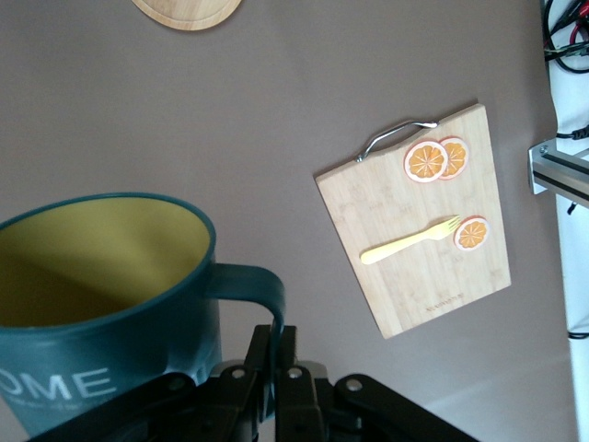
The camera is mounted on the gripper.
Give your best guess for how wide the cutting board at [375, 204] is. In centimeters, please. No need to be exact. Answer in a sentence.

The width across the cutting board at [375, 204] works out to 24 centimeters.

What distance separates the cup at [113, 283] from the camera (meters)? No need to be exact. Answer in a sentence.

The cup at [113, 283] has a depth from the camera of 0.17 meters.

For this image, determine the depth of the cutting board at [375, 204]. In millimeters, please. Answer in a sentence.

The range from the camera to the cutting board at [375, 204] is 499 millimeters.

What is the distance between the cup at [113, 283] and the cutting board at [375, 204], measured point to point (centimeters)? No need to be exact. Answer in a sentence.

The distance separating the cup at [113, 283] and the cutting board at [375, 204] is roughly 39 centimeters.

